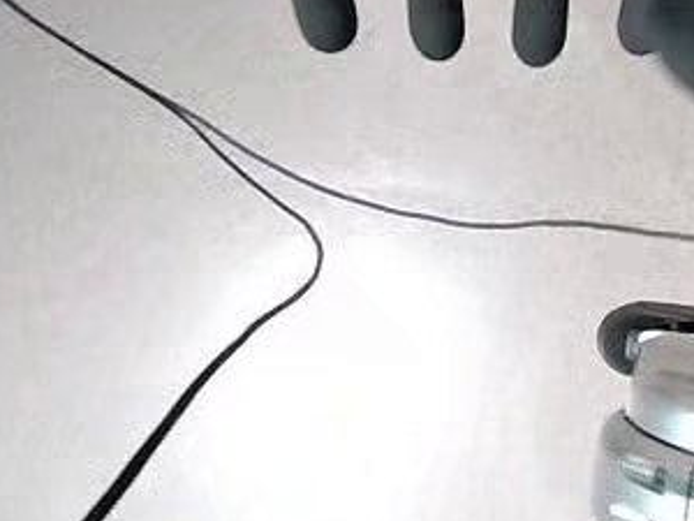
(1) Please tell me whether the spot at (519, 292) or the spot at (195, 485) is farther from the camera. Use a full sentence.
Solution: For the spot at (519, 292) versus the spot at (195, 485), the deeper object is the spot at (195, 485).
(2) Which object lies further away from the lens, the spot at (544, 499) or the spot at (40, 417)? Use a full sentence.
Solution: Of the spot at (544, 499) and the spot at (40, 417), the one sitting further away is the spot at (40, 417).
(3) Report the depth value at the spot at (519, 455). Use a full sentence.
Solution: The camera is separated from the spot at (519, 455) by 0.607m.
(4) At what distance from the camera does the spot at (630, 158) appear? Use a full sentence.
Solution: The distance from the camera to the spot at (630, 158) is 0.608m.
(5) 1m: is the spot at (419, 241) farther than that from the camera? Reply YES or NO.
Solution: NO
